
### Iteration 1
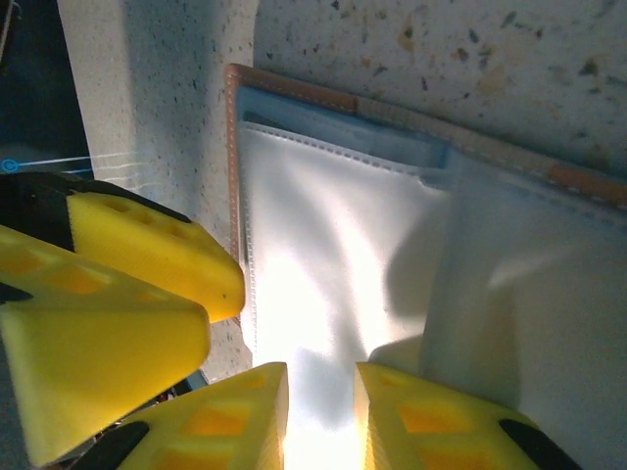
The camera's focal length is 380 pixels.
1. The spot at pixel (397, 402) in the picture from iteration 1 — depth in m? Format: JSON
{"value_m": 0.069}

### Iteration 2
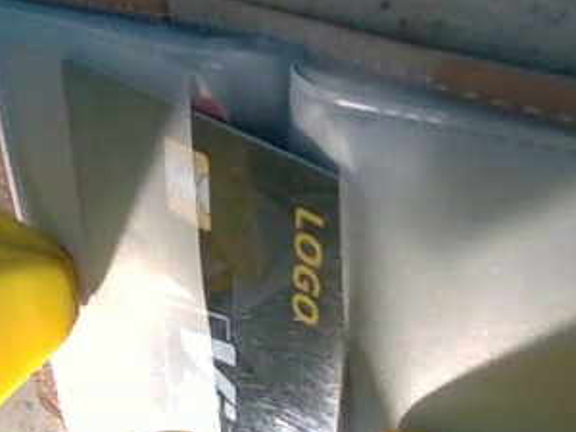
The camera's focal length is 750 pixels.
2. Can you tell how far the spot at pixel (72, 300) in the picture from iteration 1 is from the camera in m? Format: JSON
{"value_m": 0.075}
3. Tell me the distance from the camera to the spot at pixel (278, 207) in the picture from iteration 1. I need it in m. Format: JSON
{"value_m": 0.109}

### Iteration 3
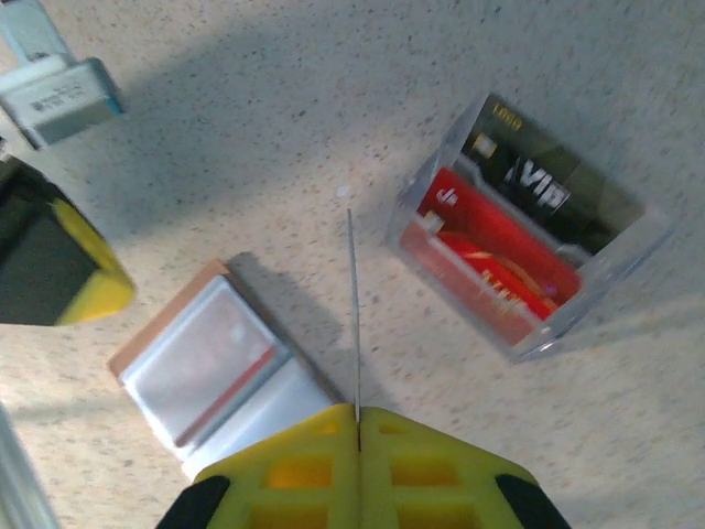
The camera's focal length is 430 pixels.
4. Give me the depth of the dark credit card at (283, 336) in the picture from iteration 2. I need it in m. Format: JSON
{"value_m": 0.096}
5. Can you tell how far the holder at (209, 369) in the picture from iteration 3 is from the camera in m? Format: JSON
{"value_m": 0.262}
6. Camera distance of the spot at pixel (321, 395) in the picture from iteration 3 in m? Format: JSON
{"value_m": 0.249}
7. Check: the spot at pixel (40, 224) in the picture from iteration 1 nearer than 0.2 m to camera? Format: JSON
{"value": true}
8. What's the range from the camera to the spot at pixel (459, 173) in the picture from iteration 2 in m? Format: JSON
{"value_m": 0.070}
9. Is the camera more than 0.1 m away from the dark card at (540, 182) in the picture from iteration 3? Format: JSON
{"value": true}
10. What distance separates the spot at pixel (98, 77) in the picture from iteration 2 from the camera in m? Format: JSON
{"value_m": 0.103}
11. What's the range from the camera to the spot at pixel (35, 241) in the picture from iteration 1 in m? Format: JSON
{"value_m": 0.089}
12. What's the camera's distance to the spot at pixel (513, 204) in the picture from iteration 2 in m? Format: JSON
{"value_m": 0.068}
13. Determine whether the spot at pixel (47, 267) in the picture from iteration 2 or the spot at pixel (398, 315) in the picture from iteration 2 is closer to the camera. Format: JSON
{"value": "spot at pixel (398, 315) in the picture from iteration 2"}
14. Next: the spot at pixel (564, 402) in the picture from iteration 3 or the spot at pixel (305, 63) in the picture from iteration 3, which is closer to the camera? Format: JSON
{"value": "spot at pixel (564, 402) in the picture from iteration 3"}
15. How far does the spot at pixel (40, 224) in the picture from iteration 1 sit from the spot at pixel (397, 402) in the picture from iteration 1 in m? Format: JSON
{"value_m": 0.123}
